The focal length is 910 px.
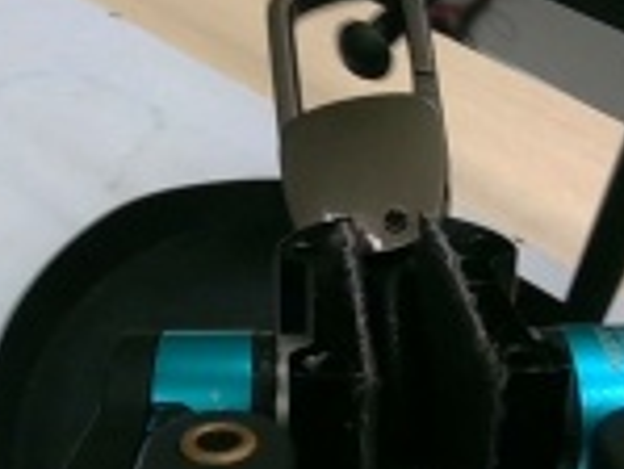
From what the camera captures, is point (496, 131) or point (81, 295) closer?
point (81, 295)

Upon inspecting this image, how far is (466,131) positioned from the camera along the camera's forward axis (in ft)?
1.224

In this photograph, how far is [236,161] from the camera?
0.346 metres

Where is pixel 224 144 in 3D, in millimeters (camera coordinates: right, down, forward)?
(-34, -34, 351)

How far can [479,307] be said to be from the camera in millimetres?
90

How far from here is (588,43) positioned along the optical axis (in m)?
1.265

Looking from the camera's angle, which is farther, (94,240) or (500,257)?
(94,240)

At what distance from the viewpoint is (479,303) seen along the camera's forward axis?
3.59 inches

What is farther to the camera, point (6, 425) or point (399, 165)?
point (6, 425)

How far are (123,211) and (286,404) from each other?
0.747 feet

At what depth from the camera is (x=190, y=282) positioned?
0.316 m

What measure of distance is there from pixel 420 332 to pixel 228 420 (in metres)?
0.037

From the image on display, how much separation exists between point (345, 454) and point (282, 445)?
0.013 metres

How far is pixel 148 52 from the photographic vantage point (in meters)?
0.381

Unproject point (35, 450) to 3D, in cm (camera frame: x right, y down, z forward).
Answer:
(-8.7, 6.8, 28.2)

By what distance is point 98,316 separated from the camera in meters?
0.309

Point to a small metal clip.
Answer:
(358, 110)

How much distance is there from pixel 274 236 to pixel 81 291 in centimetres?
6.9
